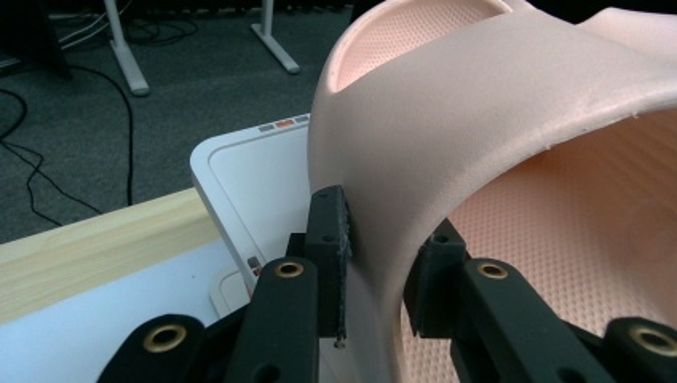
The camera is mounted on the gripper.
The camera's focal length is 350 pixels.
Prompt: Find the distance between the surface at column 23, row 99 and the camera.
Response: 131.6 cm

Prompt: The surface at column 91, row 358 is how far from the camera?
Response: 26.6 cm

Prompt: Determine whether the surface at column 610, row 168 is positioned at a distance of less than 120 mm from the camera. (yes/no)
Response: no

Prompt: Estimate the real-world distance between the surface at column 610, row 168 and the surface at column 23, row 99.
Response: 179.5 cm

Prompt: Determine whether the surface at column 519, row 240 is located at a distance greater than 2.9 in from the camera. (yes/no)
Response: yes

